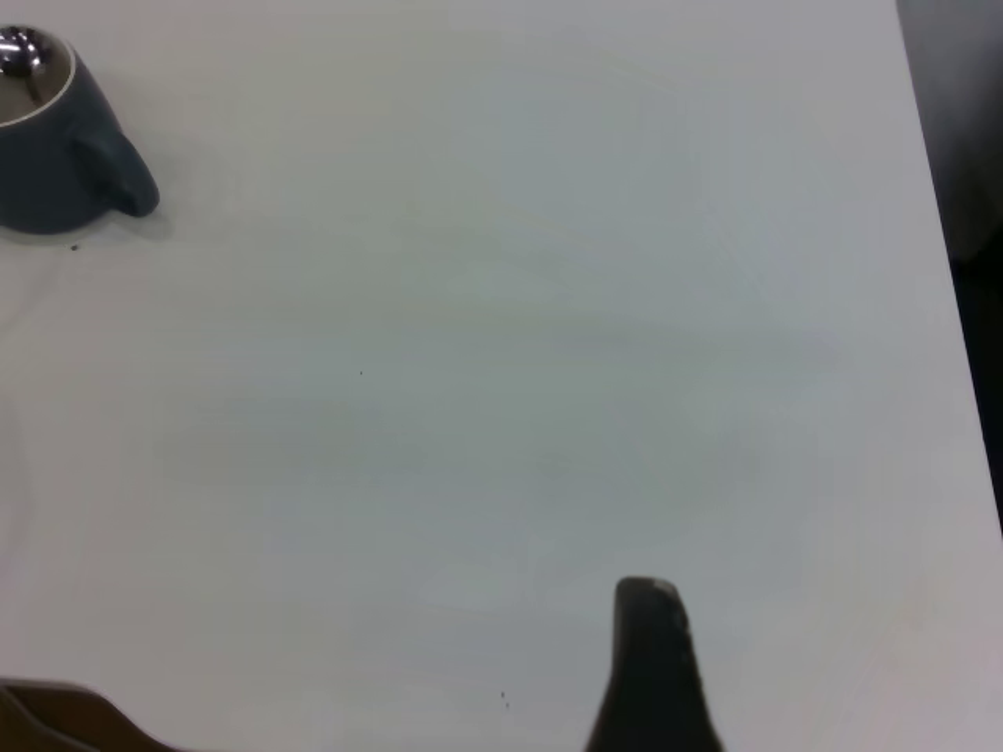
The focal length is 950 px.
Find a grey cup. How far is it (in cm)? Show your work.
Pixel: (57, 149)
Endpoints: (79, 57), (79, 227)
Span in pixels = 227 - 57 = 170 px
Actual span ≈ 9.5 cm
Depth = focal length · actual span / span in pixels = 950 · 9.5 / 170 = 53.1 cm
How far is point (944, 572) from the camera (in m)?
0.477
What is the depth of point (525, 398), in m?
0.514
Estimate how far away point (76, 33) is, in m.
0.627
